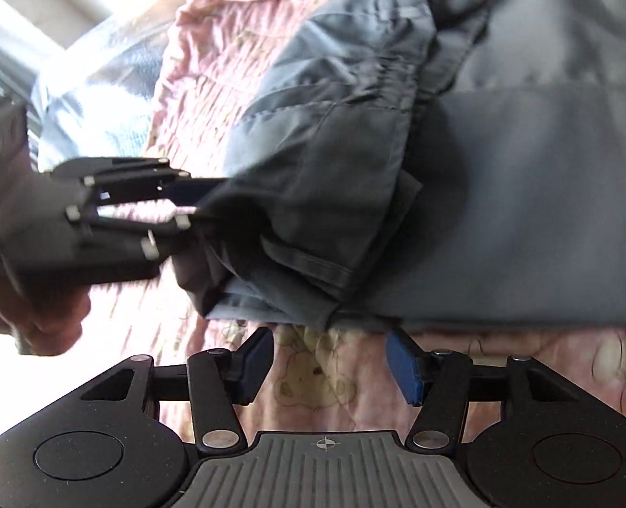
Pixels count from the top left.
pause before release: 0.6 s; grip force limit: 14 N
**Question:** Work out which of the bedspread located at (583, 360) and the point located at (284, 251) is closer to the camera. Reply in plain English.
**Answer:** The bedspread is closest.

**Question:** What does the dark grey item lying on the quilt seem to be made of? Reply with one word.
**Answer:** Fabric

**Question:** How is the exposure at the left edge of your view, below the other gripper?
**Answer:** Very bright and washed out

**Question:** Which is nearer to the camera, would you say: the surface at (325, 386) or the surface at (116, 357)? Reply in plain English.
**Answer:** The surface at (325, 386), it seems.

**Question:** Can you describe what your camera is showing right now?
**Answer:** A dark grey garment lies partly folded on a pink patterned quilt, with my black gripper in front and another black gripper holding the cloth at the left.

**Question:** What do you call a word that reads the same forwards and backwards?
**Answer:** It is called a palindrome.

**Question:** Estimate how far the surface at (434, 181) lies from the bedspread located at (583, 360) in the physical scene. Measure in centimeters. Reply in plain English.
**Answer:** approx 12.4 cm

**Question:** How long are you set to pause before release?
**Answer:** 0.6 s

